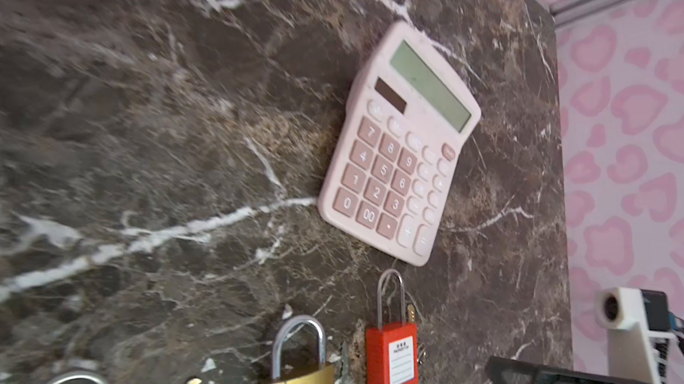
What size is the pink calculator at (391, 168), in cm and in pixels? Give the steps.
Real size ≈ 14.8 cm
Endpoints: (365, 242), (435, 49)
Size in pixels = sqrt((435 - 365)^2 + (242 - 49)^2) = 205 px
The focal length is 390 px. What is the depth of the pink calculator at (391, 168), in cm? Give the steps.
Distance from the camera = focal length * real size / size in pixels = 390 * 14.8 / 205 = 28.2 cm
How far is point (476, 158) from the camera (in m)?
0.43
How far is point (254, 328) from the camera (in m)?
0.23
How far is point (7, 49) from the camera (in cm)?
15.9
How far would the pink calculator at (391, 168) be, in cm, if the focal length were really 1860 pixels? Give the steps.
Distance from the camera = focal length * real size / size in pixels = 1860 * 14.8 / 205 = 134.3 cm
